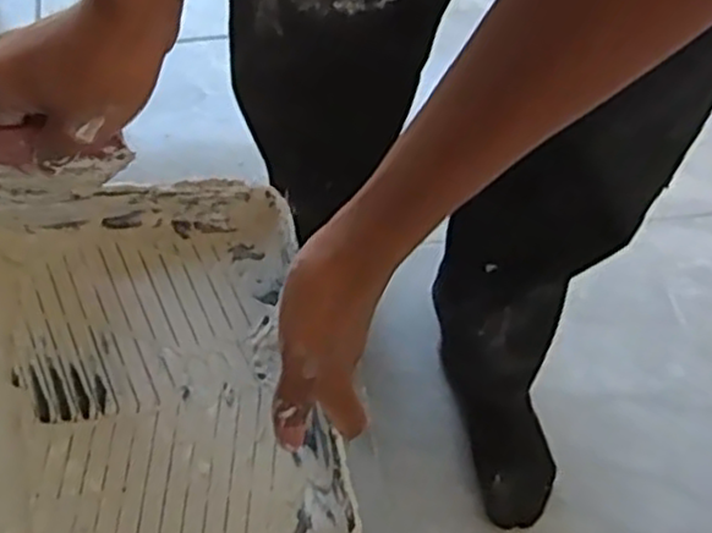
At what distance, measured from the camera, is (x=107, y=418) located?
1.504 feet

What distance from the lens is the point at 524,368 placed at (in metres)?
0.885

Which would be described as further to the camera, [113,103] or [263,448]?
[263,448]

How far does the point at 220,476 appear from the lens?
0.461 metres

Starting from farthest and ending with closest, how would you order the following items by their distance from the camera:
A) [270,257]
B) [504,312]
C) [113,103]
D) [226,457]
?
[504,312] > [270,257] > [226,457] > [113,103]

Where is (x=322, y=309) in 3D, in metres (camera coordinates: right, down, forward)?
(-0.019, 0.021, 0.401)

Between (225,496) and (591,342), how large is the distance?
0.664 meters

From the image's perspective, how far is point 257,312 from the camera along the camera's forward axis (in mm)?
513

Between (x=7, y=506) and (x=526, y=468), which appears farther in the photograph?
(x=526, y=468)

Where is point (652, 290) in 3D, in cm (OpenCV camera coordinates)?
(35.1, 2.6, 107.1)

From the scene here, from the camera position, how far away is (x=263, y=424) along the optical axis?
1.571 feet

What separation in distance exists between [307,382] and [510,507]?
56.4cm

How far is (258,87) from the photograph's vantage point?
0.662 metres

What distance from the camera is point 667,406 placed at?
1008mm

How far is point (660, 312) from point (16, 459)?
2.741 feet

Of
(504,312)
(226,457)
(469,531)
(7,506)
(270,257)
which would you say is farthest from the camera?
(469,531)

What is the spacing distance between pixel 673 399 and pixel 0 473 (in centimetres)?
80.7

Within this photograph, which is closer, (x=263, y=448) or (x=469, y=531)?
(x=263, y=448)

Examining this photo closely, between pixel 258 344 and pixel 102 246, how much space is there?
0.125 m

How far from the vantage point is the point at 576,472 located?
0.950 metres

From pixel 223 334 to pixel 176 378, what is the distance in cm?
4.2

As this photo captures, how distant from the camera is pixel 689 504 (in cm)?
96.4

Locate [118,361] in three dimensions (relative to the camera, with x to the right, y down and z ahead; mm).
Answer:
(-149, 60, 476)
